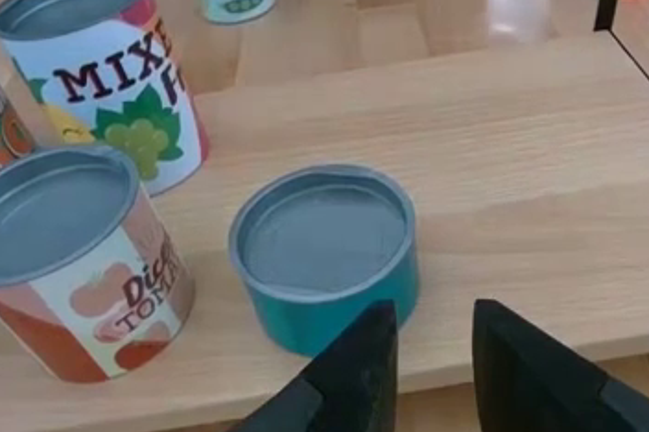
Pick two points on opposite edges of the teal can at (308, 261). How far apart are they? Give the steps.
Actual span ≈ 6.0 cm
Edge pixels: (245, 286), (414, 222)
Span in the image = √((414 - 245)² + (286 - 222)²) = 181 px
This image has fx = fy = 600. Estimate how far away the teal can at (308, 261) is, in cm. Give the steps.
Distance from the camera = focal length × actual span / span in the image = 600 × 6.0 / 181 = 19.9 cm
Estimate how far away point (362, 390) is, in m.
0.071
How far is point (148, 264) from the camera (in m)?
0.198
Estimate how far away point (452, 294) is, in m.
0.220
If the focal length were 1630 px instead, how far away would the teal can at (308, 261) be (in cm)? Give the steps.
Distance from the camera = focal length × actual span / span in the image = 1630 × 6.0 / 181 = 54.0 cm
